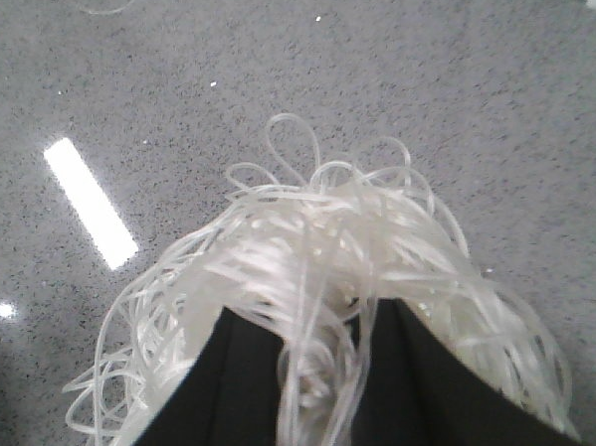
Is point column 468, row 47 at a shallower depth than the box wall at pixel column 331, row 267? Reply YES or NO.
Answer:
I can't find the box wall in this picture.
What's the depth to point column 432, row 4?
Answer:
0.473 metres
How far into the scene is the vermicelli at pixel column 335, row 267, counting from the camera?
Answer:
0.119 metres
Along the viewing direction, how far away is point column 497, row 216?
Answer:
0.354 metres
